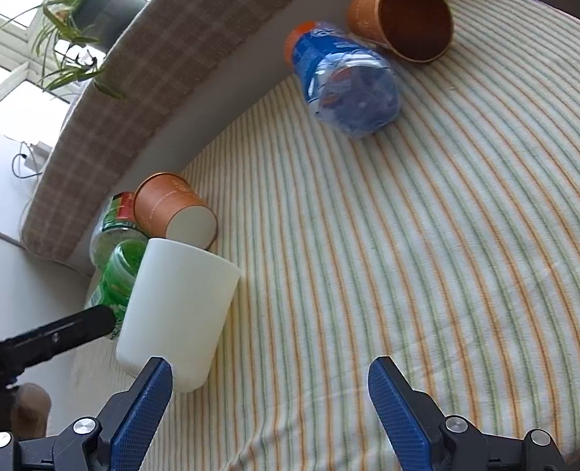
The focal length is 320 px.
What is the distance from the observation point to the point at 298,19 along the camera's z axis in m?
0.333

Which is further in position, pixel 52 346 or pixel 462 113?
pixel 462 113

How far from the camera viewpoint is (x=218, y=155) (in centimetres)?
37.0

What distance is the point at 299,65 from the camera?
0.220m

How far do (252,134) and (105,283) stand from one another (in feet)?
0.736

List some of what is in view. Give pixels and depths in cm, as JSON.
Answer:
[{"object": "cloth", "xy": [483, 269], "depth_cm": 12.8}]

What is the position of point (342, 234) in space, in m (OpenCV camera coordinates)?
(0.032, -0.001, 0.194)

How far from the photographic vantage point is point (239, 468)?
15.5 centimetres

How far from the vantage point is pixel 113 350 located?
34.6 cm

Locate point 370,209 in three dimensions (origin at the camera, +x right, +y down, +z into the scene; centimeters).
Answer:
(4.9, -1.6, 18.9)

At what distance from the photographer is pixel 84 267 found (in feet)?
1.996

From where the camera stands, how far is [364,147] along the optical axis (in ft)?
0.709

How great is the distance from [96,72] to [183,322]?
31.2 cm

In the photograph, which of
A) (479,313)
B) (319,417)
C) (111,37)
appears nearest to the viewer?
(479,313)

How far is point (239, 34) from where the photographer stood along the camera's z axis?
1.106 ft

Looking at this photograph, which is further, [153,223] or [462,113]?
[153,223]

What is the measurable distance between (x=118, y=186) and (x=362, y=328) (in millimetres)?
475

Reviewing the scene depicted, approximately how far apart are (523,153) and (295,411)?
7.50 inches
